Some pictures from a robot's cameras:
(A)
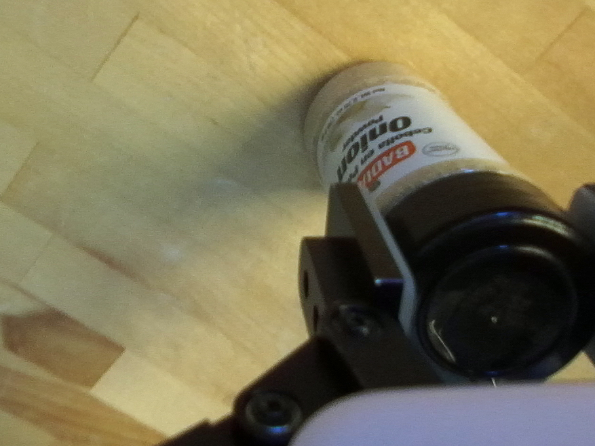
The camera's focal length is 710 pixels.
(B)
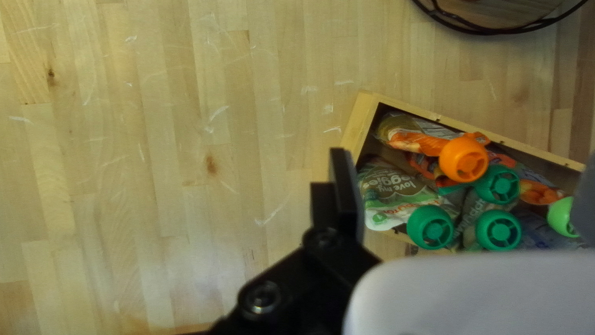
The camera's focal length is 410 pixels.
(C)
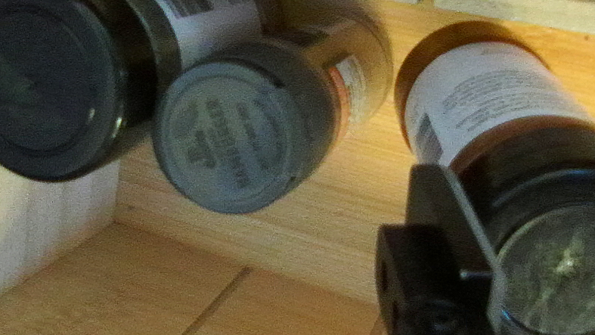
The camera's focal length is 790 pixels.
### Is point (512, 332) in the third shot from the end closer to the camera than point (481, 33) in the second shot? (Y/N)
Y

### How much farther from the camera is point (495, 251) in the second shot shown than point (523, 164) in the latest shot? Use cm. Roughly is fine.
16 centimetres

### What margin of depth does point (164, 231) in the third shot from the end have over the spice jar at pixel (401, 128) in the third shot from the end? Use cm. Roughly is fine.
about 7 centimetres

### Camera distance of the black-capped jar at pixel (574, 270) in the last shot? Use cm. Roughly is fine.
about 15 centimetres

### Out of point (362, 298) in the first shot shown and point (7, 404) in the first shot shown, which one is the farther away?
point (7, 404) in the first shot shown

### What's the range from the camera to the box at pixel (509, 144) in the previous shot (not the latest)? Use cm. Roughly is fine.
about 38 centimetres

